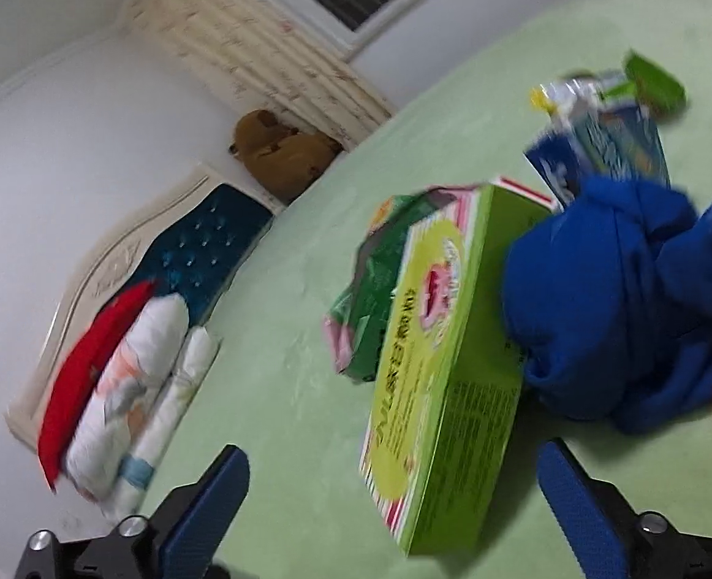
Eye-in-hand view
what depth is the blue cloth at [622, 300] at
(a) 9.8 cm
(b) 19.4 cm
(c) 5.0 cm
(a) 9.8 cm

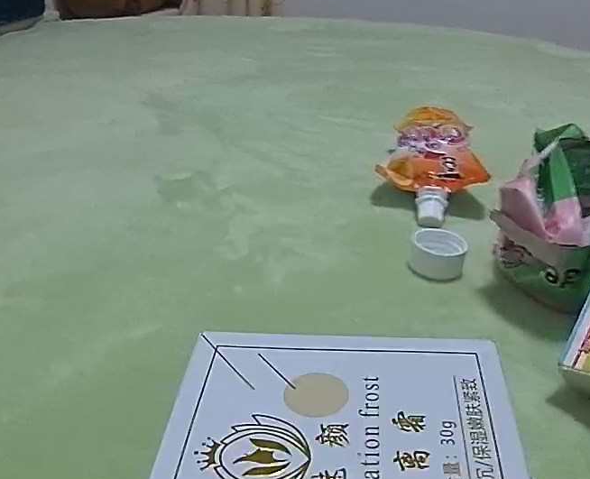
what depth is the orange spout pouch at [434, 160] at
(a) 19.8 cm
(b) 28.0 cm
(c) 56.0 cm
(d) 39.6 cm
(d) 39.6 cm

